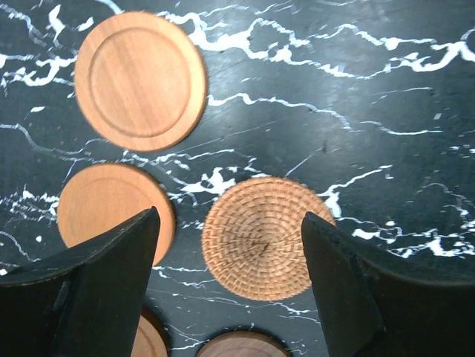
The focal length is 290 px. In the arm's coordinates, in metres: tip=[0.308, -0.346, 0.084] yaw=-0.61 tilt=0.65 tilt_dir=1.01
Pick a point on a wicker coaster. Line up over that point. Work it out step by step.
Wicker coaster: at (251, 241)
Spot straight below the gripper: (233, 188)
Error right in the image ~ 0.014 m
Error up in the image ~ -0.040 m
Image right, in the arm's axes = (cos(yaw), sin(yaw)) = (cos(-0.61), sin(-0.61)) = (0.820, -0.573)
Image up, in the arm's axes = (-sin(yaw), cos(yaw)) = (0.573, 0.820)
Move = error right * image right + error up * image up = 0.014 * (0.820, -0.573) + (-0.040) * (0.573, 0.820) = (-0.011, -0.041) m
Goal = tip + move = (0.308, -0.346) + (-0.011, -0.041) = (0.297, -0.387) m
Distance to move = sqrt((-0.011)**2 + (-0.041)**2) = 0.042 m
Lined up before the move (within 0.02 m)? 0.042 >= 0.02, so no
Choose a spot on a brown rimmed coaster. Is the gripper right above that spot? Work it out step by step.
Brown rimmed coaster: at (241, 343)
Spot straight below the gripper: (233, 188)
Error right in the image ~ 0.008 m
Error up in the image ~ -0.130 m
Image right, in the arm's axes = (cos(yaw), sin(yaw)) = (cos(-0.61), sin(-0.61)) = (0.820, -0.573)
Image up, in the arm's axes = (-sin(yaw), cos(yaw)) = (0.573, 0.820)
Move = error right * image right + error up * image up = 0.008 * (0.820, -0.573) + (-0.130) * (0.573, 0.820) = (-0.068, -0.111) m
Goal = tip + move = (0.308, -0.346) + (-0.068, -0.111) = (0.240, -0.457) m
Distance to move = sqrt((-0.068)**2 + (-0.111)**2) = 0.130 m
Lined up (within 0.02 m)? 0.130 >= 0.02, so no
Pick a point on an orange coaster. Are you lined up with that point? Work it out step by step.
Orange coaster: at (141, 76)
Spot straight below the gripper: (233, 188)
Error right in the image ~ -0.060 m
Error up in the image ~ 0.076 m
Image right, in the arm's axes = (cos(yaw), sin(yaw)) = (cos(-0.61), sin(-0.61)) = (0.820, -0.573)
Image up, in the arm's axes = (-sin(yaw), cos(yaw)) = (0.573, 0.820)
Move = error right * image right + error up * image up = -0.060 * (0.820, -0.573) + 0.076 * (0.573, 0.820) = (-0.006, 0.097) m
Goal = tip + move = (0.308, -0.346) + (-0.006, 0.097) = (0.302, -0.249) m
Distance to move = sqrt((-0.006)**2 + 0.097**2) = 0.097 m
Lined up (within 0.02 m)? 0.097 >= 0.02, so no
